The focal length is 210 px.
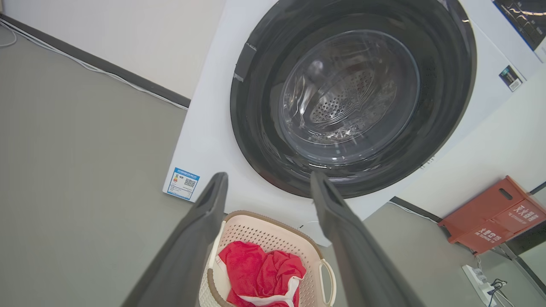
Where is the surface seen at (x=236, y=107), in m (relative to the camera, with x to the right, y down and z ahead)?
(-0.071, -0.079, 0.410)

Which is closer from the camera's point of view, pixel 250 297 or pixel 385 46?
pixel 385 46

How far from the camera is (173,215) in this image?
0.585 metres

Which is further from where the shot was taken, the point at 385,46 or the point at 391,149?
the point at 391,149

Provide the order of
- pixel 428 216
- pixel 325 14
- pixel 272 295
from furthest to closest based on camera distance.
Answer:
pixel 428 216 > pixel 272 295 > pixel 325 14

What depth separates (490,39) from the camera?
36.0cm

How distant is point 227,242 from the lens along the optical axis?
1.847 feet

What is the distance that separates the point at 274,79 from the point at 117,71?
3.116 feet

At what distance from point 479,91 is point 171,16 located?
1005mm

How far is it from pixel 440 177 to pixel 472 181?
0.585 feet

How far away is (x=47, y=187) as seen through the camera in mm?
484

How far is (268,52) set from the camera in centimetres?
35.7

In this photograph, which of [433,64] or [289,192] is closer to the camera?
[433,64]

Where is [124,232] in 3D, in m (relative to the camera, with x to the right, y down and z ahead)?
(-0.361, 0.210, 0.497)

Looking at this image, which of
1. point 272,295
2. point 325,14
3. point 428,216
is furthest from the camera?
point 428,216

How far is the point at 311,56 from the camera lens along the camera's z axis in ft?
1.281

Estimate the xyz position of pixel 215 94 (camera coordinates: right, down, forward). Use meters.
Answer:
(-0.115, -0.107, 0.423)

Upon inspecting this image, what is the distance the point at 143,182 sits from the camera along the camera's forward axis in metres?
0.615

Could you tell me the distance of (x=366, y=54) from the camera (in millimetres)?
394

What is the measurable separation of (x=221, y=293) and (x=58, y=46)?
1233mm

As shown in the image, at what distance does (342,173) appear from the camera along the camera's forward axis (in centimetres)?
52.7

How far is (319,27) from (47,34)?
122.5cm

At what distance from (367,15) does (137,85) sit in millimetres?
1026
